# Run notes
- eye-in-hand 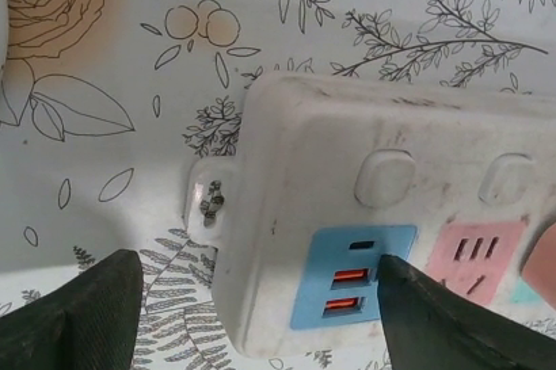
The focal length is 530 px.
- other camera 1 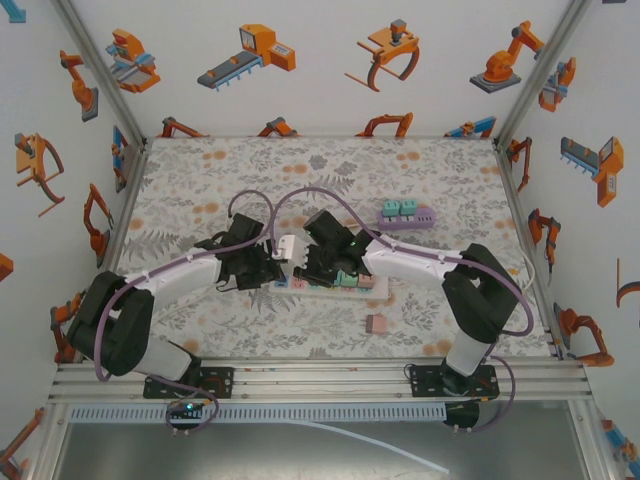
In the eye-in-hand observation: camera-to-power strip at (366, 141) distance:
5.1 inches
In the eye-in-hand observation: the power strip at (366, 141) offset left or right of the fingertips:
right by 1.0 inches
